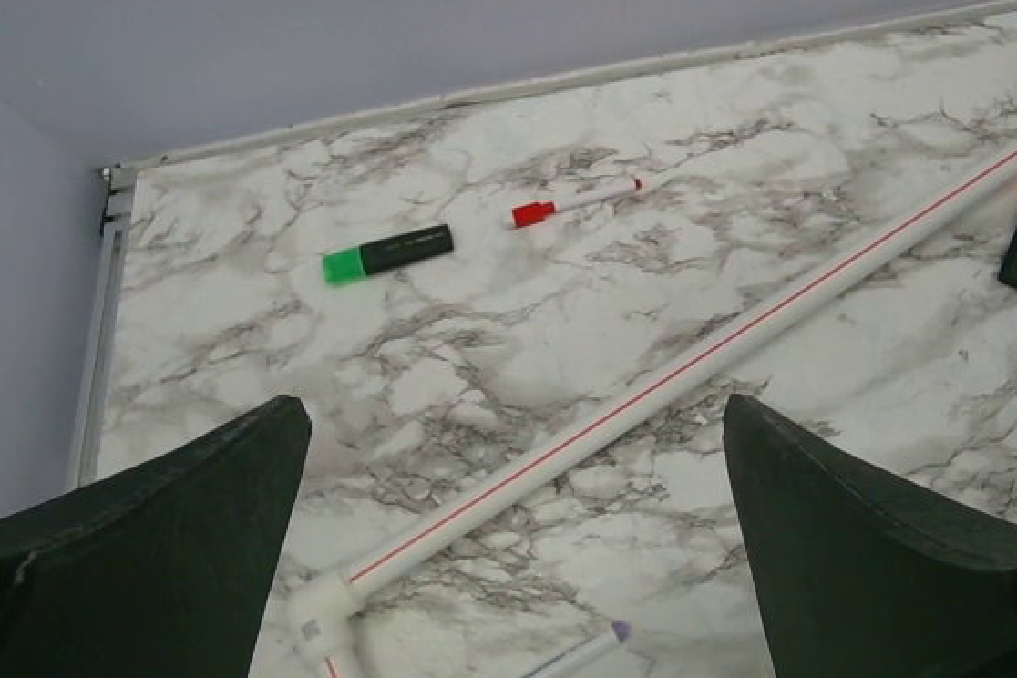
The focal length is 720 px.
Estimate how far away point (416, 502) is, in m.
0.499
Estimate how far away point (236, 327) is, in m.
0.573
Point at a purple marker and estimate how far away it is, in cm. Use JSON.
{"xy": [564, 664], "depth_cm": 44.5}
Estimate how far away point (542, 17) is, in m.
0.574
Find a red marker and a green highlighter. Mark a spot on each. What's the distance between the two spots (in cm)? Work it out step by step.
Red marker: pixel (534, 212), depth ~ 56.5 cm
Green highlighter: pixel (345, 267), depth ~ 56.5 cm
Offset in the image plane ~ 15.6 cm
Depth offset = 56.5 - 56.5 = 0.0 cm
Straight-line distance = sqrt(offset in the image plane**2 + depth offset**2) = sqrt(15.6**2 + 0.0**2) = 15.6 cm
